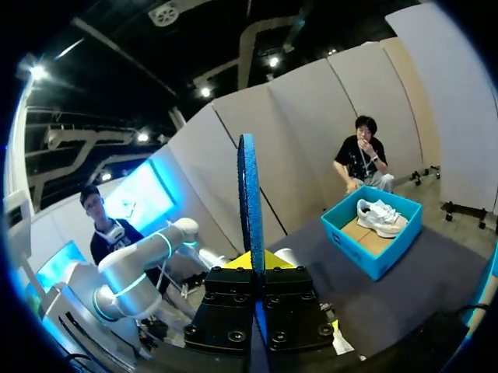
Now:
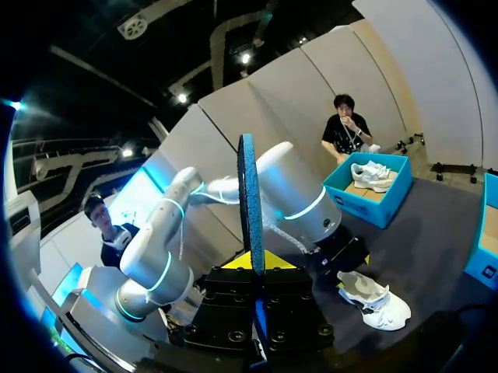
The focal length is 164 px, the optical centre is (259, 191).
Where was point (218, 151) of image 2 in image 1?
[226, 155]
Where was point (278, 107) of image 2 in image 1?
[295, 118]
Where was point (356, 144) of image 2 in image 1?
[370, 171]
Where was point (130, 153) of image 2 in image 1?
[145, 138]
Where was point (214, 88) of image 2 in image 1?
[238, 87]
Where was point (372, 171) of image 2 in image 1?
[379, 212]
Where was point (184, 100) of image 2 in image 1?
[206, 94]
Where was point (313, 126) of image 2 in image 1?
[328, 144]
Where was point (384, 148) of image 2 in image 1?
[397, 177]
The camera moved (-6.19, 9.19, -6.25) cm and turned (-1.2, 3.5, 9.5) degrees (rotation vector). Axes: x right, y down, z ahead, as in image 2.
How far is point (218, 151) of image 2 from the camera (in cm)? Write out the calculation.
Match in image 1: (226, 155)
Lens distortion: small
With the camera's turn undone = (226, 155) rotated by (1.2, -3.5, -9.5) degrees = (209, 158)
Shift in x = 209 - 218 = -9 px, too small to triangulate
Depth ≈ 162.0 cm
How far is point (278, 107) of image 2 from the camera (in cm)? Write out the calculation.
Match in image 1: (295, 118)
Lens distortion: too large to triangulate
Depth ≈ 178.4 cm
